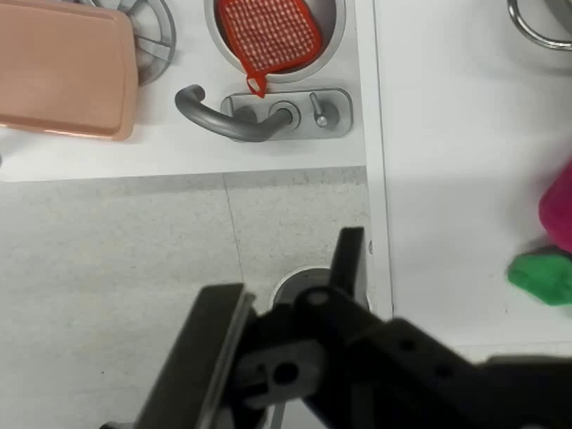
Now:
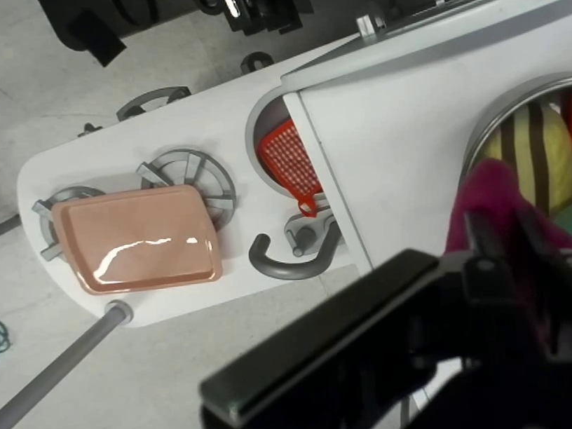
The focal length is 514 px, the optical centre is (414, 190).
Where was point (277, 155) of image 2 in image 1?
[237, 18]
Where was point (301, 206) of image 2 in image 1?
[249, 81]
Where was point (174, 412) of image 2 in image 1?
[12, 336]
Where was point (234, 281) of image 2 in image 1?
[141, 153]
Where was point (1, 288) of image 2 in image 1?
out of view
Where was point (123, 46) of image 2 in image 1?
out of view
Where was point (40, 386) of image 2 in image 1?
out of view
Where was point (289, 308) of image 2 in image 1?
[188, 244]
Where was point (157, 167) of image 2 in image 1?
out of view
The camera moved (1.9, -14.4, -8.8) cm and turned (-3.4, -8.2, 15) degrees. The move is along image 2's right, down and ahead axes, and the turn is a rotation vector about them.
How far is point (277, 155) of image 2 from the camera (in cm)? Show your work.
Match in image 1: (237, 18)
Lens distortion: small
Corrected for the turn = (237, 18) rotated by (3.4, 8.2, -15) degrees = (272, 34)
Parallax in y = 34 - 155 = -121 px
Pixels from centre = 34 - 190 = -156 px
Depth = (focal length × move down - pixels from centre × move ahead) / parallax = (514 × (-14.4) - (-156) × (-8.8)) / (-121) = (-7401.6 - 1372.8) / (-121) = -8774.4 / (-121) = 72.5 cm
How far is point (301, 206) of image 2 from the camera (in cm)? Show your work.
Match in image 1: (249, 81)
Lens distortion: small
Corrected for the turn = (249, 81) rotated by (3.4, 8.2, -15) degrees = (299, 90)
Parallax in y = 90 - 206 = -116 px
Pixels from centre = 90 - 190 = -100 px
Depth = (focal length × move down - pixels from centre × move ahead) / parallax = (514 × (-14.4) - (-100) × (-8.8)) / (-116) = (-7401.6 - 880) / (-116) = -8281.6 / (-116) = 71.4 cm
